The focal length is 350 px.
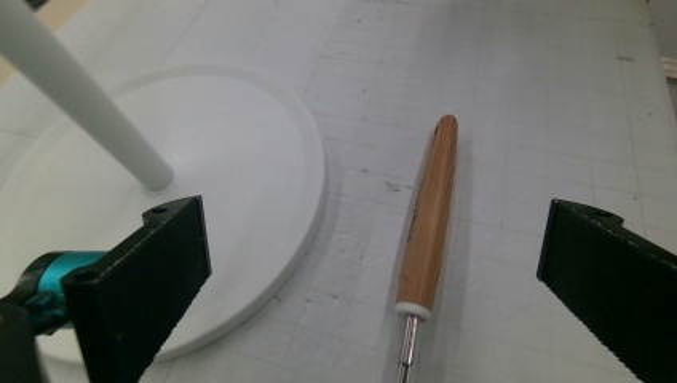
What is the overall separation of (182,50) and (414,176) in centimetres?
22.6

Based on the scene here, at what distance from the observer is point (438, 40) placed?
0.271 meters

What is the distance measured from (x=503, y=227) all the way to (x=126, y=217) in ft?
0.711

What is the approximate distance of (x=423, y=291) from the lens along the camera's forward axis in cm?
15.6

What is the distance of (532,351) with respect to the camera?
0.160 meters

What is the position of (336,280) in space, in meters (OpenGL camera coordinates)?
(-0.001, -0.047, -0.185)

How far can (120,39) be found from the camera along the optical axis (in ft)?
1.012

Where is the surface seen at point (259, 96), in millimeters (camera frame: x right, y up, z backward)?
(-56, 67, -243)

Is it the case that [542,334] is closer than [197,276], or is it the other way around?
[197,276]

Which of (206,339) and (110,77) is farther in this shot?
(110,77)

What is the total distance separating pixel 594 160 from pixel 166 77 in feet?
0.976

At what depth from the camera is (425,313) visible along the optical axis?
15.3 centimetres

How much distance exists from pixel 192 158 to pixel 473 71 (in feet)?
0.673

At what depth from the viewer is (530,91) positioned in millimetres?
238

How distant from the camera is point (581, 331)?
163 millimetres

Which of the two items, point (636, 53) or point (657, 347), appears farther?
point (636, 53)

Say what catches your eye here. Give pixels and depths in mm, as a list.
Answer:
- round light-wood handle (428, 221): 173 mm

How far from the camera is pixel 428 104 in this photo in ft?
0.785
